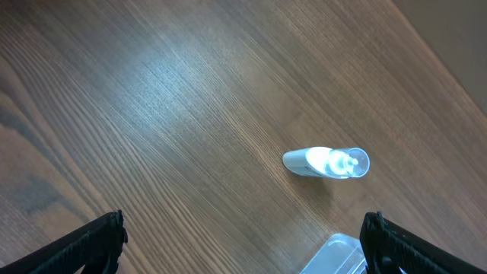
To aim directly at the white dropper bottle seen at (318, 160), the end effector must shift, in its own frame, down.
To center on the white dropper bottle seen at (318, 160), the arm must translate right.
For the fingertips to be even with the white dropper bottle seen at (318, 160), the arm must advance 0.171 m.
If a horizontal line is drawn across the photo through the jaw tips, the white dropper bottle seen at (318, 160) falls above it.
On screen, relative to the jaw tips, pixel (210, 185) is higher.
